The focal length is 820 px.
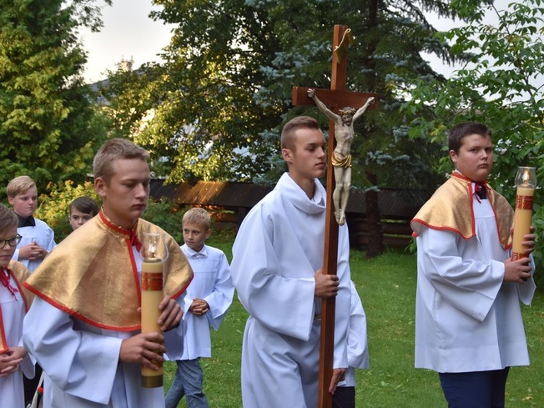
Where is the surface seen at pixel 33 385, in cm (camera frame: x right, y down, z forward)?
(-198, 152, 687)

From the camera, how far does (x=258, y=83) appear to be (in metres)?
27.0

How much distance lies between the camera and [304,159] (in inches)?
180

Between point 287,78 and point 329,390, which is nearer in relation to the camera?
point 329,390

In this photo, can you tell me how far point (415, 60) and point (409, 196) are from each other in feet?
11.4

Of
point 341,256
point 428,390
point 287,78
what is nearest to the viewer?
point 341,256

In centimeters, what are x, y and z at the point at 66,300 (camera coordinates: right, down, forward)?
(-90, 42, 360)

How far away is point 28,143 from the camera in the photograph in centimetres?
2331

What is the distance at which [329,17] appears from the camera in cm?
2320

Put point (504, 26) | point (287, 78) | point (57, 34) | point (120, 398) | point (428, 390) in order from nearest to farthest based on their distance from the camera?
point (120, 398) → point (428, 390) → point (504, 26) → point (287, 78) → point (57, 34)

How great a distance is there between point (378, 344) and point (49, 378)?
23.2ft

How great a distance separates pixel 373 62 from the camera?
1963 centimetres

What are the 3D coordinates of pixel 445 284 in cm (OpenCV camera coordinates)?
(106, 49, 501)

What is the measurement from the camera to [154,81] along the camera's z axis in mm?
27309

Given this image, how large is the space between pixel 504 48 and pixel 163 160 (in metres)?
16.6

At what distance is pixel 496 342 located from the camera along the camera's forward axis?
194 inches

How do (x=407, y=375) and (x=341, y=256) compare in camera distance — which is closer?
(x=341, y=256)

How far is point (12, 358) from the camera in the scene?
15.8 feet

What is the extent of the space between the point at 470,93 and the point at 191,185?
586 inches

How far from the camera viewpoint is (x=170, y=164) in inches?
1084

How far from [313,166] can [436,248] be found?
100 centimetres

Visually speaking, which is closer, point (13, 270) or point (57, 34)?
point (13, 270)

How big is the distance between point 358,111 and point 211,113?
22.5 m
